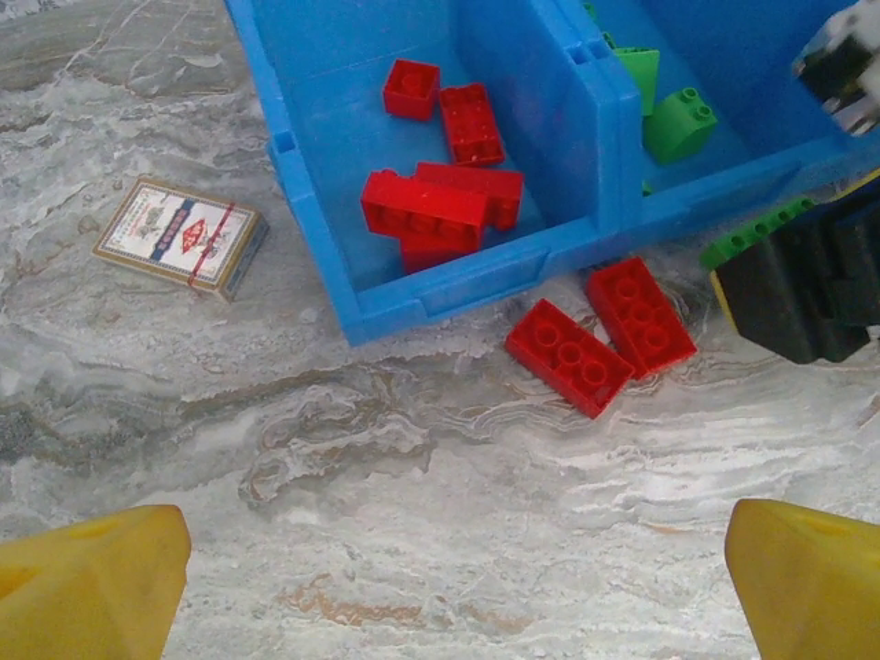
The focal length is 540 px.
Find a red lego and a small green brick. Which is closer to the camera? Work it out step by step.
Red lego: pixel (640, 319), depth ≈ 30.3 cm
Small green brick: pixel (679, 127), depth ≈ 33.9 cm
Depths: 30.3 < 33.9
Closer to the camera: red lego
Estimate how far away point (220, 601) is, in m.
0.267
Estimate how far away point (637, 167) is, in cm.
25.8
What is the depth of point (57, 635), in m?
0.065
